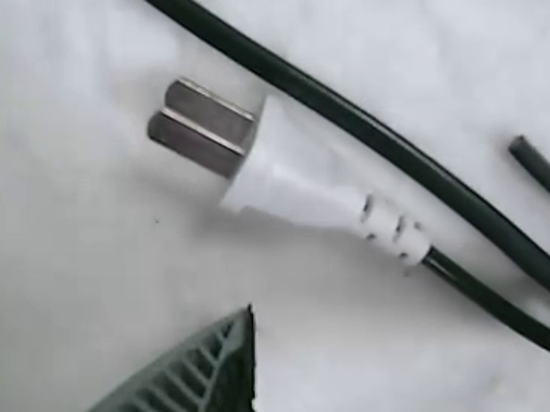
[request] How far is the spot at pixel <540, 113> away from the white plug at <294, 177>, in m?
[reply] I get 0.046 metres.
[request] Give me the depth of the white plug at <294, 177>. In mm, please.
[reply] Around 110 millimetres.
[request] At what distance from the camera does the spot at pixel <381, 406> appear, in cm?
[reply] I'd estimate 13.9 centimetres.
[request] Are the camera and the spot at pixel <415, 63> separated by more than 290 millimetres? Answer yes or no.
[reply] no
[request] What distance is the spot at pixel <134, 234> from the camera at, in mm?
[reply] Roughly 136 millimetres.
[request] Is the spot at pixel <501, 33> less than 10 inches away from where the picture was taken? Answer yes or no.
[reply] yes
